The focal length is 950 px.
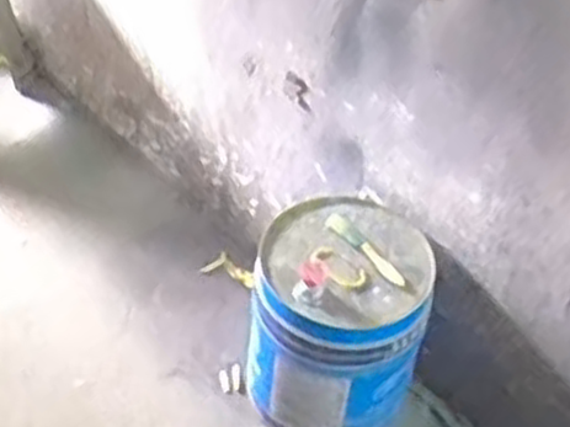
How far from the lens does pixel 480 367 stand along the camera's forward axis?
1.609 m

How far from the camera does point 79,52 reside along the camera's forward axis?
2219 mm

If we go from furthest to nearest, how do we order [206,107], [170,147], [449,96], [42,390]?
[170,147], [206,107], [42,390], [449,96]

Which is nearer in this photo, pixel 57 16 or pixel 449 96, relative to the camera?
pixel 449 96

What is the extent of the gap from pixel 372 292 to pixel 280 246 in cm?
16.8

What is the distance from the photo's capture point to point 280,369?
1.520 m

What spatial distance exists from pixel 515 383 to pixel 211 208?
2.536 ft

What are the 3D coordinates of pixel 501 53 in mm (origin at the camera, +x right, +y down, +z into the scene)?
(281, -208, 1278)

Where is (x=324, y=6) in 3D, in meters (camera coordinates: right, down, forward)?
(0.059, -0.315, 1.469)

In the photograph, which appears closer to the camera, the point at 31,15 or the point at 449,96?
the point at 449,96

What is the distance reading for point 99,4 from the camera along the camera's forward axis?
2.012 meters

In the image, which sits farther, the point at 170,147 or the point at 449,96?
the point at 170,147

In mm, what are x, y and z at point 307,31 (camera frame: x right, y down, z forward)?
(34, -290, 1532)

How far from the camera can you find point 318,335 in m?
1.422

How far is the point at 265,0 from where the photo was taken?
155.7 centimetres

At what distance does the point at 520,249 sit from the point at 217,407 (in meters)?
0.619

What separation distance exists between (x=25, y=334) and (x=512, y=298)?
915mm

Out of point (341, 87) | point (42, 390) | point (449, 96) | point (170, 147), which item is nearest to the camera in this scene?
point (449, 96)

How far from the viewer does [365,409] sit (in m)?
1.579

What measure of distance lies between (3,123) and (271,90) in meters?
0.954

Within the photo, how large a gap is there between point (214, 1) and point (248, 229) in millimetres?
527

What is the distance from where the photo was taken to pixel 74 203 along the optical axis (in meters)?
2.043

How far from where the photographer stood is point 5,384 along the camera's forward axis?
1701 millimetres
